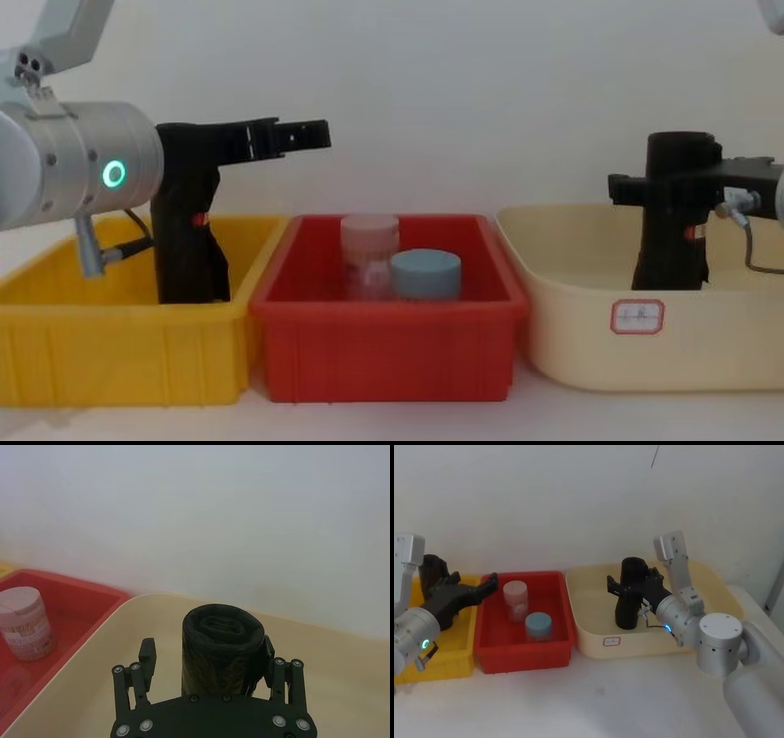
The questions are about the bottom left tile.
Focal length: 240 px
> Quick one: depth of the surface at <233, 522>? Tell me briefly.
Depth: 24.4 centimetres.
> Quick one: depth of the surface at <313, 677>? Tell me briefly.
Depth: 29.1 centimetres.
> Quick one: depth of the surface at <72, 719>? Tell me briefly.
Depth: 22.0 centimetres.
> Quick one: depth of the surface at <277, 491>? Tell me briefly.
Depth: 21.7 centimetres.
> Quick one: depth of the surface at <161, 468>? Tell me briefly.
Depth: 23.4 centimetres.
